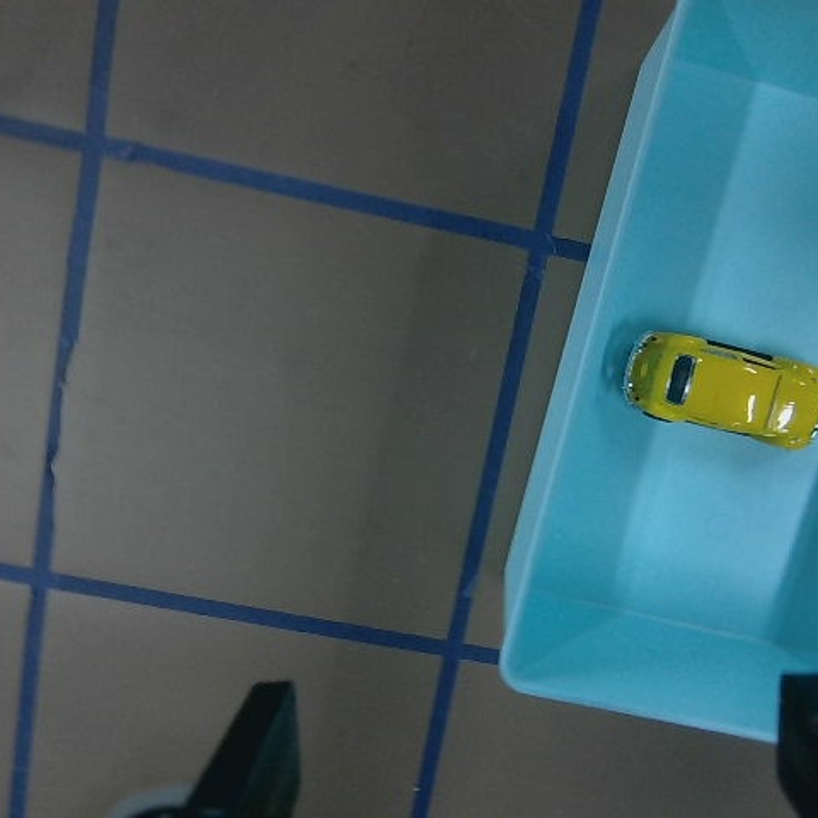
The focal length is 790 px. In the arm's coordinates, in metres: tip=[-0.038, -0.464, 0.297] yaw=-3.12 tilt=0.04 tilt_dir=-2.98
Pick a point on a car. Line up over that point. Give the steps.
Car: at (692, 379)
Where the gripper would land: (477, 453)
Error right in the image: about 0.112 m
Error up in the image: about 0.044 m
Image right, in the arm's axes = (cos(yaw), sin(yaw)) = (cos(-3.12), sin(-3.12)) = (-1.000, -0.022)
Image up, in the arm's axes = (-sin(yaw), cos(yaw)) = (0.022, -1.000)
Move = error right * image right + error up * image up = 0.112 * (-1.000, -0.022) + 0.044 * (0.022, -1.000) = (-0.111, -0.046) m
Goal = tip + move = (-0.038, -0.464) + (-0.111, -0.046) = (-0.149, -0.510) m
Distance to move = sqrt((-0.111)^2 + (-0.046)^2) = 0.120 m
Lined up to begin with (within 0.02 m)? 0.120 >= 0.02, so no
